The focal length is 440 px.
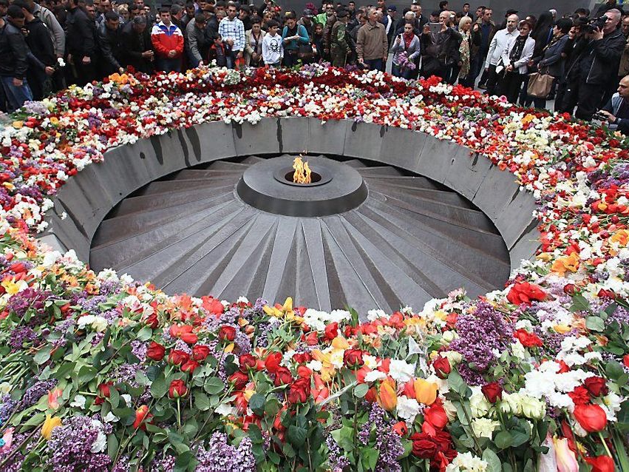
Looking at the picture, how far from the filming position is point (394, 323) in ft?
11.0

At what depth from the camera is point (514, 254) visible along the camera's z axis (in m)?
6.11

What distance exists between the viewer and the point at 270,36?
40.9ft

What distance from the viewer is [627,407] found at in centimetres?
233

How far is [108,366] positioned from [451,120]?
755 centimetres

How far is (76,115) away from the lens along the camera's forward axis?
22.3 ft

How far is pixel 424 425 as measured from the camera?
2309mm

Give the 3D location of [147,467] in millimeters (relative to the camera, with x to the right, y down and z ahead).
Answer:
(-850, 1178, 2190)

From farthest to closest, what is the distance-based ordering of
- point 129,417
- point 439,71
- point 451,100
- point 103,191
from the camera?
point 439,71 > point 451,100 > point 103,191 > point 129,417

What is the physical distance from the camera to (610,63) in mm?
9850

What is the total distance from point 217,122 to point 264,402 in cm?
699

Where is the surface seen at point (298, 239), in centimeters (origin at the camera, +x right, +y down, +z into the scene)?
(-21, 4, 584)

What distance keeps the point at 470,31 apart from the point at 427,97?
5.66 m

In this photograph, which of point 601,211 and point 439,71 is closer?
point 601,211

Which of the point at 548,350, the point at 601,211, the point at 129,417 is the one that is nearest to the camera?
the point at 129,417

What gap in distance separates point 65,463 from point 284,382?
3.75 ft

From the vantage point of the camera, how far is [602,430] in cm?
235

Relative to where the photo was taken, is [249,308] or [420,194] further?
[420,194]

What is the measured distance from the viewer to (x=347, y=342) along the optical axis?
3.11 metres

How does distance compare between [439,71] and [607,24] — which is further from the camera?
[439,71]

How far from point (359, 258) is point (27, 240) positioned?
12.2 ft

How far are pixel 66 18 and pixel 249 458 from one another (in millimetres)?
12467

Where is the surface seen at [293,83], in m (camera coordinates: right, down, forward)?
(-0.48, -3.35, 9.68)
